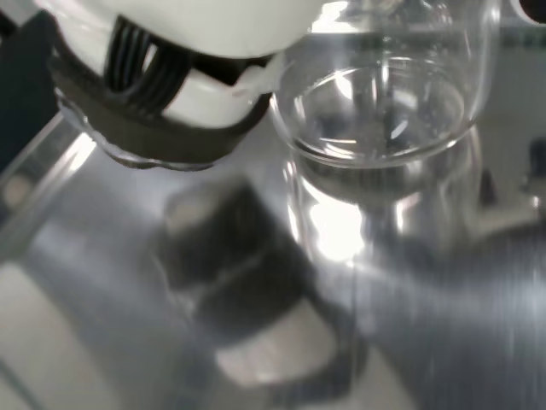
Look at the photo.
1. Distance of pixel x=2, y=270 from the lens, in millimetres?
The depth is 224mm.
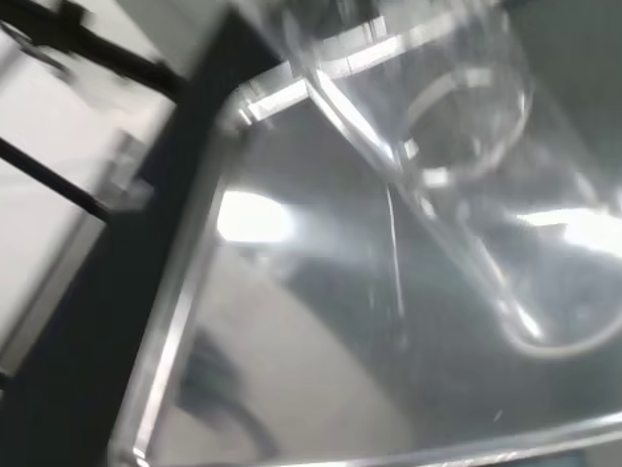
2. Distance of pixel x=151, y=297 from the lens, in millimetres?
The depth is 444mm.
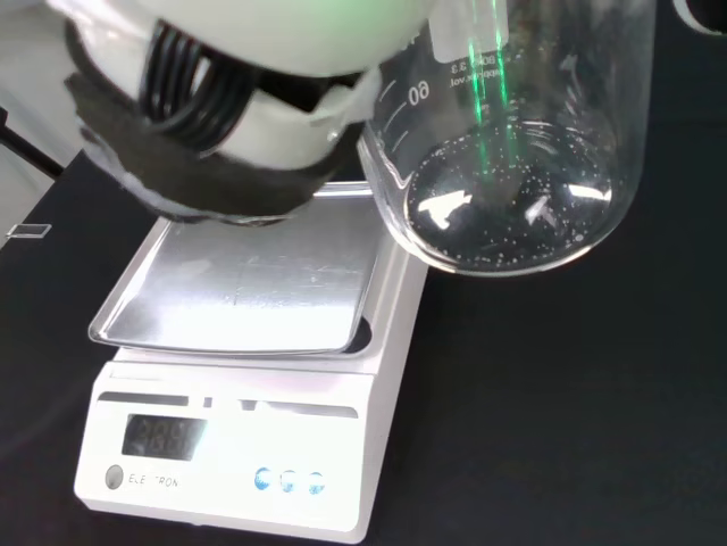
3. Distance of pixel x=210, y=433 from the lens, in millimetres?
The depth is 425mm.
